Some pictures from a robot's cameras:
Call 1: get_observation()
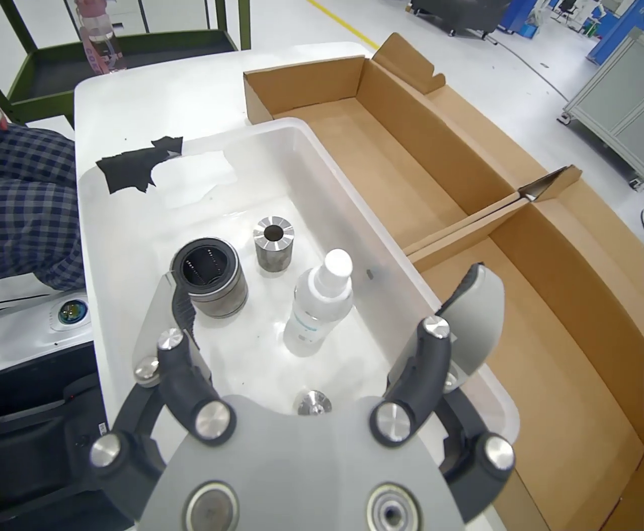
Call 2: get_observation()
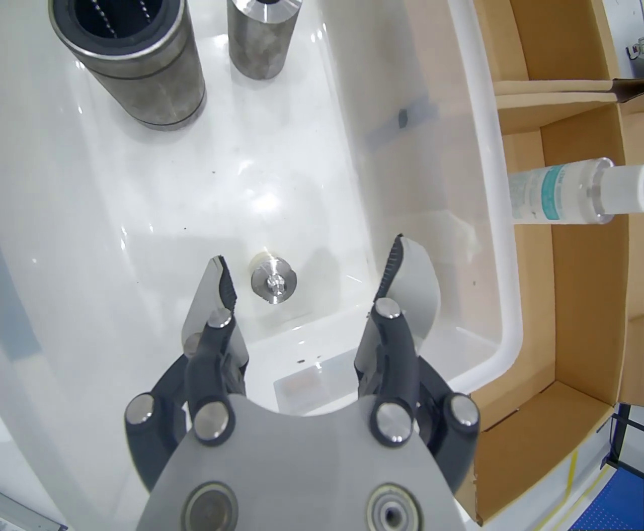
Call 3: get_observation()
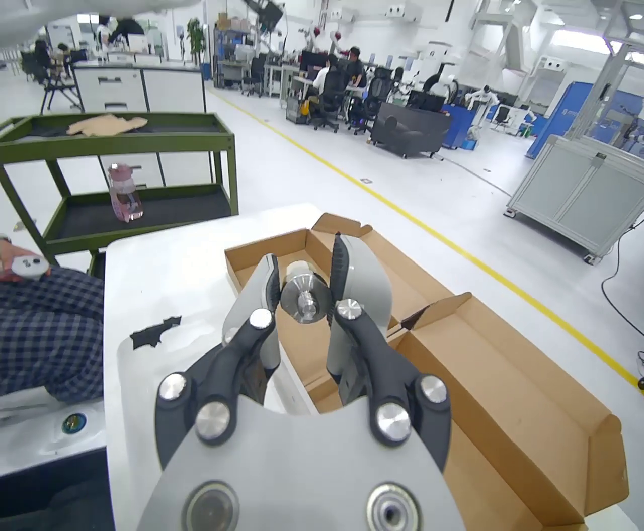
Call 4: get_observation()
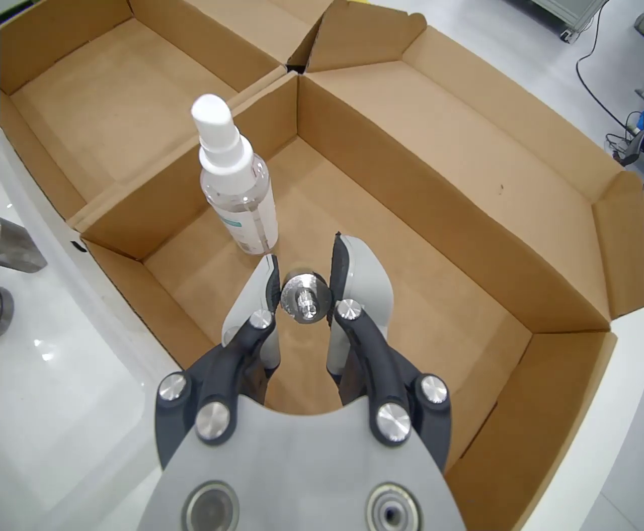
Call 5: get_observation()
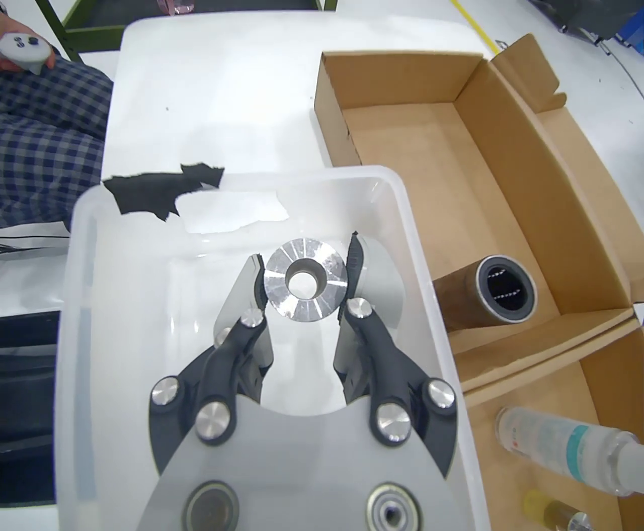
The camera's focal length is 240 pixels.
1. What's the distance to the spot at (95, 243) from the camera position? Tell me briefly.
14.0 cm or so.
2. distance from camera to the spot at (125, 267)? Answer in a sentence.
The depth is 17.6 cm.
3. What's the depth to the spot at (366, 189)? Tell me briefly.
Maybe 17.0 cm.
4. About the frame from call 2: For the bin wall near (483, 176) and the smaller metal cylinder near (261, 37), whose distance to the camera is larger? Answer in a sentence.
The smaller metal cylinder is deeper.
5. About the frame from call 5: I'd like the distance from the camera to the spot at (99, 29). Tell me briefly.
Depth: 49.8 cm.
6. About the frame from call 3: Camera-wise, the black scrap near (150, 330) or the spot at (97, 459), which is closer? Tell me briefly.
Looks like the black scrap near (150, 330).
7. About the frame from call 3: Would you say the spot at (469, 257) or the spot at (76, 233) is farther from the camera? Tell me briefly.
The spot at (469, 257).
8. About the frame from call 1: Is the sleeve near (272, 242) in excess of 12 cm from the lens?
Yes.
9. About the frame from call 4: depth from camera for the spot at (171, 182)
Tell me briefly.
18.3 cm.
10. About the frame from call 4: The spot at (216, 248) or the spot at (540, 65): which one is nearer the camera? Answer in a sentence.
The spot at (216, 248) is nearer.
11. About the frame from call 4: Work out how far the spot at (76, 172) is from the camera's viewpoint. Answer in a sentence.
It's about 23.6 cm away.
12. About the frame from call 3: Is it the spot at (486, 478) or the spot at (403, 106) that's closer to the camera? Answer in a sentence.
The spot at (486, 478) is nearer the lens.
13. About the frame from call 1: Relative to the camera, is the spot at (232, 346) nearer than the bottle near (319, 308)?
No.
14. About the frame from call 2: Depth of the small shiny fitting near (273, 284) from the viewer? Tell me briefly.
Close to 15.6 cm.
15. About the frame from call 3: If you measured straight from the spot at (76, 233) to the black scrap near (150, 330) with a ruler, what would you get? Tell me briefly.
Estimated: 83.1 cm.
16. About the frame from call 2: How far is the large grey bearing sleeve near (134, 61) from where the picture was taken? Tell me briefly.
About 8.7 cm from the camera.
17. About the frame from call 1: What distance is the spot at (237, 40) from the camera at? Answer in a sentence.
I'd say 172.8 cm.
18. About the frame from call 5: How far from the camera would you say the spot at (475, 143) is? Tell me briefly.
Depth: 30.2 cm.
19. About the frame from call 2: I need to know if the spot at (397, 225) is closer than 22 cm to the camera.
Yes.
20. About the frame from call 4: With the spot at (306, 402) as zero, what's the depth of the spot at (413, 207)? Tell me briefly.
Roughly 3.1 cm farther from the camera.
